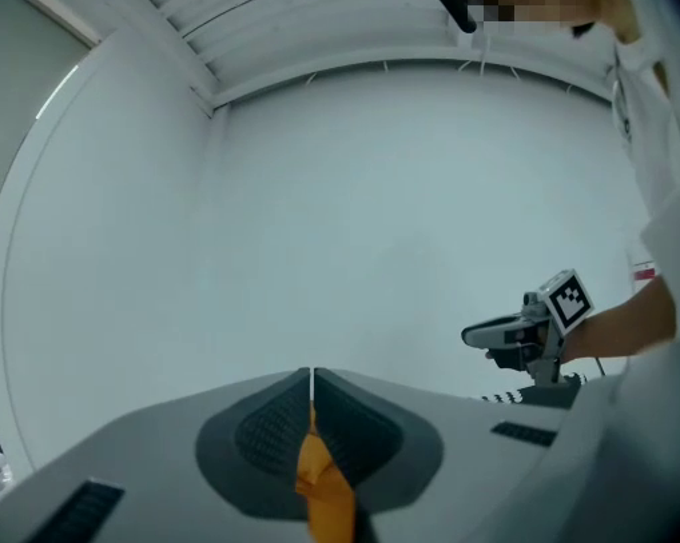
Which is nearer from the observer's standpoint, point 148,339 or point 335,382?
point 335,382

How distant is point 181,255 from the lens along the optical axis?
36.11 inches

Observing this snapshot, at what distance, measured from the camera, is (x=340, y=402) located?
3.40 inches

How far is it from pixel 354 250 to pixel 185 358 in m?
1.08

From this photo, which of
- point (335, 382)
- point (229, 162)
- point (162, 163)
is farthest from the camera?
point (229, 162)

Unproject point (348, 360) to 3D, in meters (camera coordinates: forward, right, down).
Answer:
(0.857, 0.042, 0.397)

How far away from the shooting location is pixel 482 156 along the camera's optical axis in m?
0.89

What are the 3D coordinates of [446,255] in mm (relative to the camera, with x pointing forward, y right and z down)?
(861, 476, -70)

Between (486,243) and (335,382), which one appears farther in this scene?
(486,243)

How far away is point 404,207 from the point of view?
914mm

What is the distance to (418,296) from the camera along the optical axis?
2.809ft

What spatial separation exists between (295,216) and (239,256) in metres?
0.38

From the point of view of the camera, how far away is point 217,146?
1101mm

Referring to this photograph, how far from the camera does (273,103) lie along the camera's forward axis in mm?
1145

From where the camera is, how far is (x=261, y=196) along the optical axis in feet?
3.37

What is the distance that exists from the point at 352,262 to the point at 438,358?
22.43 inches

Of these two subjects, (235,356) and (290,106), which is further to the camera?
(290,106)

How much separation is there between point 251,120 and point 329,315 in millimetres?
1421

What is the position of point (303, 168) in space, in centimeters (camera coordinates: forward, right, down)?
(101.6, -18.6, -56.7)

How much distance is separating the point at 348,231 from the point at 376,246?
14.7cm

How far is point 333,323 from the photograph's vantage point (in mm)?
888

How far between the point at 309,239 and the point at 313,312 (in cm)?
35.1

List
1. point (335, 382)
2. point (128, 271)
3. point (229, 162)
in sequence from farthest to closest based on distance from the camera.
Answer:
point (229, 162) → point (128, 271) → point (335, 382)
